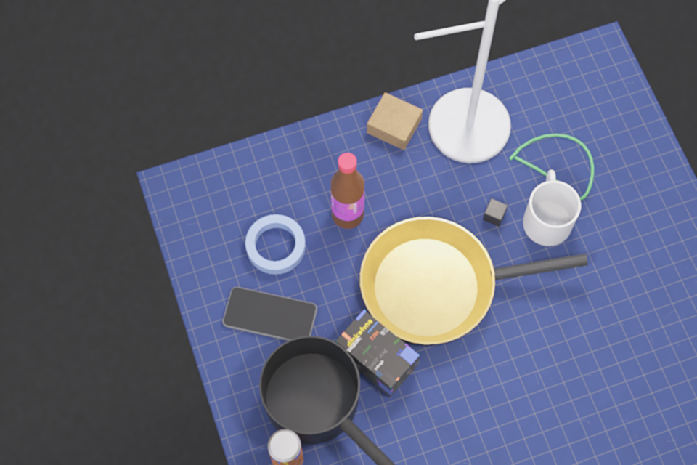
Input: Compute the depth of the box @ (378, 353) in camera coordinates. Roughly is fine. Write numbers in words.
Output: two hundred six centimetres
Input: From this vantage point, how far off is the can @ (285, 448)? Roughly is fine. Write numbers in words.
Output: one hundred ninety-four centimetres
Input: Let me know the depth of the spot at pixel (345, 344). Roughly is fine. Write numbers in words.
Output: two hundred seven centimetres
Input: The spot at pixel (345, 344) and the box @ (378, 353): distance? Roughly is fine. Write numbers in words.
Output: six centimetres
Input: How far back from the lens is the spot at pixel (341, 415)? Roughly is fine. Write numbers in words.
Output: two hundred nine centimetres
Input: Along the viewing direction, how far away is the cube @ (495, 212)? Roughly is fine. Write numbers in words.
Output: two hundred twenty centimetres
